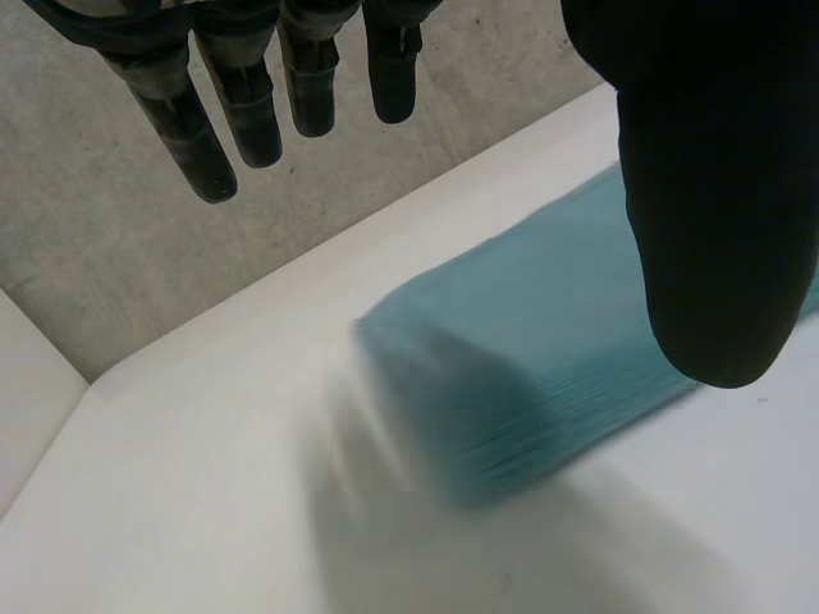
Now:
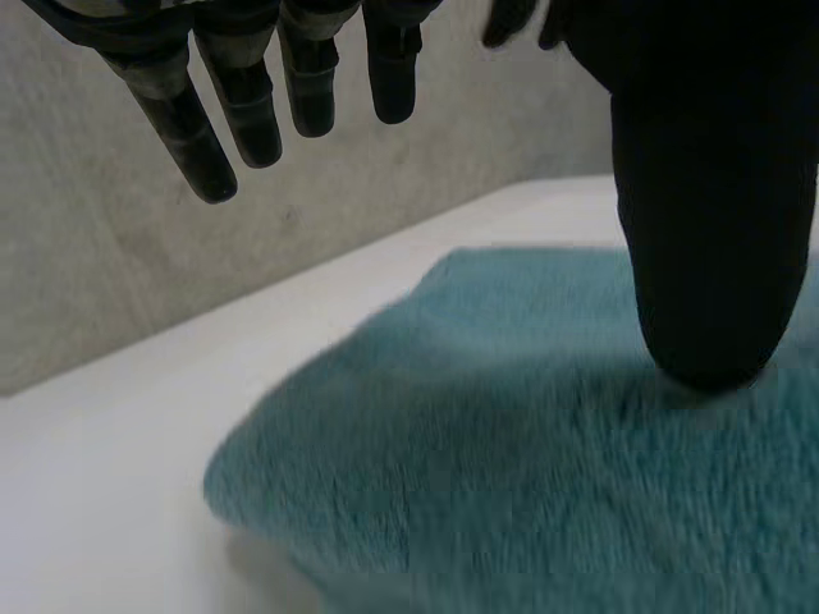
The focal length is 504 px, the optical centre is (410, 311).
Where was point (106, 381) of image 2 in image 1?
[452, 189]
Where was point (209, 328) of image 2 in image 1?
[516, 145]
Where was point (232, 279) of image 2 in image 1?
[519, 108]
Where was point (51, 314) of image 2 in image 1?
[391, 147]
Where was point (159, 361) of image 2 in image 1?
[490, 169]
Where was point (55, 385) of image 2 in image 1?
[403, 203]
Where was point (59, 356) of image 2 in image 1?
[397, 182]
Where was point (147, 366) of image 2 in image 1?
[482, 174]
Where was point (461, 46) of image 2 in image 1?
out of view
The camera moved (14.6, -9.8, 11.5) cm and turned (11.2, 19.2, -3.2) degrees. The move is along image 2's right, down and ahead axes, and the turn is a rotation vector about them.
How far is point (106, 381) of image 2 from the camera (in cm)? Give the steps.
Match in image 1: (452, 189)
Lens distortion: small
Without the rotation = (452, 189) rotated by (-11.2, -19.2, 3.2) degrees = (285, 287)
Parallax in x = 285 - 106 = 179 px
Pixels from centre = 285 - 410 = -125 px
Depth = (focal length * move right - pixels from centre * move ahead) / parallax = (504 * 14.6 - (-125) * 11.5) / 179 = (7358.4 - (-1437.5)) / 179 = 8795.9 / 179 = 49.1 cm
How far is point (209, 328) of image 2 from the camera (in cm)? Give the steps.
Match in image 1: (516, 145)
Lens distortion: small
Without the rotation = (516, 145) rotated by (-11.2, -19.2, 3.2) degrees = (350, 252)
Parallax in x = 350 - 209 = 141 px
Pixels from centre = 350 - 410 = -60 px
Depth = (focal length * move right - pixels from centre * move ahead) / parallax = (504 * 14.6 - (-60) * 11.5) / 141 = (7358.4 - (-690)) / 141 = 8048.4 / 141 = 57.1 cm
